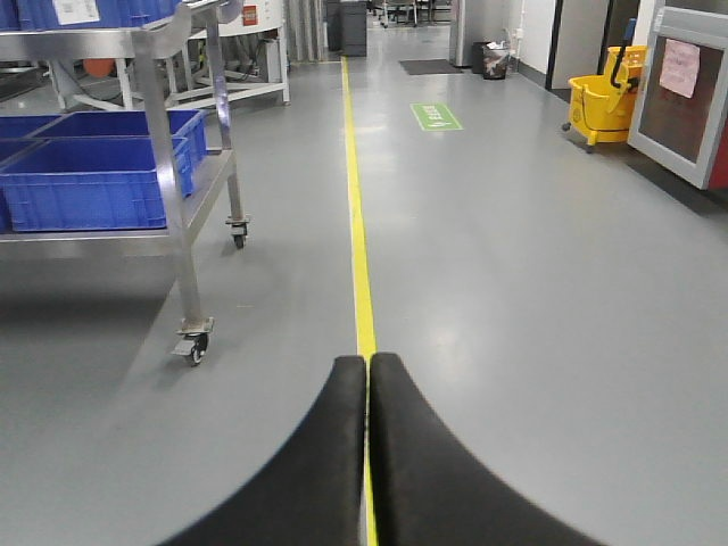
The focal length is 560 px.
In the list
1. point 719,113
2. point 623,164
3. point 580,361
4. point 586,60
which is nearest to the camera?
point 580,361

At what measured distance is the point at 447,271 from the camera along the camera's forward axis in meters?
2.068

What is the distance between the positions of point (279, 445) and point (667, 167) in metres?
2.313

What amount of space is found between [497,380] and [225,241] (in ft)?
4.238

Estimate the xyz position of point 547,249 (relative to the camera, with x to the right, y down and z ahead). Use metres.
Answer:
(0.731, -0.026, 2.203)

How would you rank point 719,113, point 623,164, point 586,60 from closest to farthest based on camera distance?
point 719,113 → point 623,164 → point 586,60

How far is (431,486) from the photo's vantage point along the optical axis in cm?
7.1

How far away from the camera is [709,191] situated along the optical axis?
8.850 ft

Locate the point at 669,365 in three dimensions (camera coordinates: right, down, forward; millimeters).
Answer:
(852, 302, 1565)

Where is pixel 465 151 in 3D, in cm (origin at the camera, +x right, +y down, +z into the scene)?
(62.2, -61.9, 333.3)

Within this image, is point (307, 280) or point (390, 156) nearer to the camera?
point (307, 280)

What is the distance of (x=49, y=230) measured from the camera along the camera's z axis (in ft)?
5.060

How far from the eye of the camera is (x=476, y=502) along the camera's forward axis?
6.7cm

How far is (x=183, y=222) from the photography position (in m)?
1.482

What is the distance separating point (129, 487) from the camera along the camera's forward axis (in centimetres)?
124.5

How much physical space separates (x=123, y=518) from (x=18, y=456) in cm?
35.8

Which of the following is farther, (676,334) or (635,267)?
(635,267)

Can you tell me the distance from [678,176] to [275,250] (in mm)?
2088

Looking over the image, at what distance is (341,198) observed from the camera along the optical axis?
2714mm

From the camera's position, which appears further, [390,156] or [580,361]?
[390,156]

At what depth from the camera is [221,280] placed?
6.722ft

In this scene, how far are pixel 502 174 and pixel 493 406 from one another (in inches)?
70.24

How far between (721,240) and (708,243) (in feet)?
0.262
